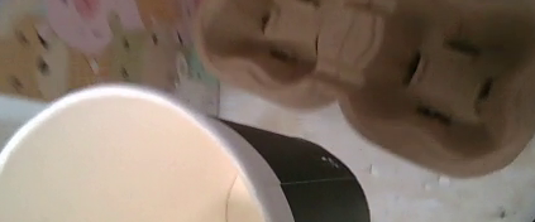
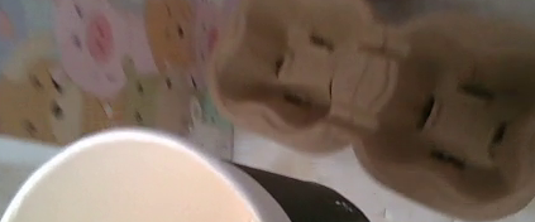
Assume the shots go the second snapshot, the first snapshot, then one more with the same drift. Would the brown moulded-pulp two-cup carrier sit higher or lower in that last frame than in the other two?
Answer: higher
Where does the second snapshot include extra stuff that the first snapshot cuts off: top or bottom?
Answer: top
